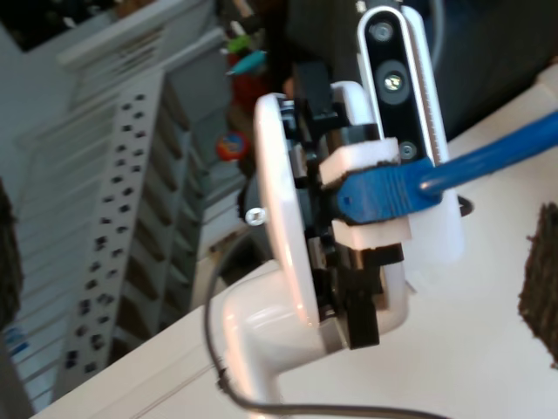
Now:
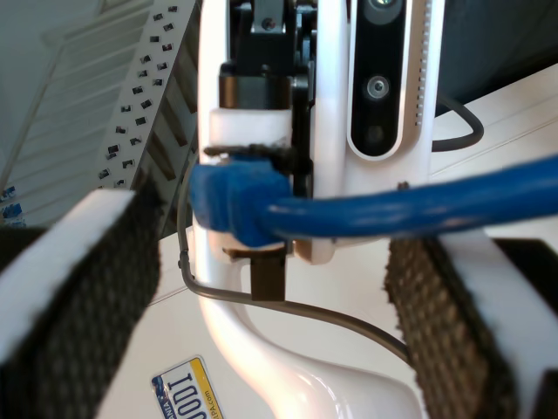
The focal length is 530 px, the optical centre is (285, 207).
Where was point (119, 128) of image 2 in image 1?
[104, 219]
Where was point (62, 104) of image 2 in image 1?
[43, 204]
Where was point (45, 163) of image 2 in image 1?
[32, 265]
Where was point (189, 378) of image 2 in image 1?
out of view
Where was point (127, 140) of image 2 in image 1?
[112, 229]
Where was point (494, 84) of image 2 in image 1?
[462, 126]
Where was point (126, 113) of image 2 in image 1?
[108, 203]
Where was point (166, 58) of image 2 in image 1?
[141, 144]
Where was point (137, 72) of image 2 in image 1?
[113, 162]
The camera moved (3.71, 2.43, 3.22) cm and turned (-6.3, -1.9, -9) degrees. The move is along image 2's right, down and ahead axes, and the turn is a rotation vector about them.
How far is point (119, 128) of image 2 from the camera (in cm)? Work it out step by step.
In image 1: (104, 219)
Lens distortion: small
Without the rotation = (104, 219) rotated by (6.3, 1.9, 9) degrees = (127, 134)
Parallax in x = 127 − 119 = 8 px, too small to triangulate
Depth ≈ 341.9 cm
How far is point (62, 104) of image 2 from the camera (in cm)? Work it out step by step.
In image 1: (43, 204)
Lens distortion: small
Without the rotation = (43, 204) rotated by (6.3, 1.9, 9) degrees = (69, 110)
Parallax in x = 69 − 62 = 7 px, too small to triangulate
Depth ≈ 342.7 cm
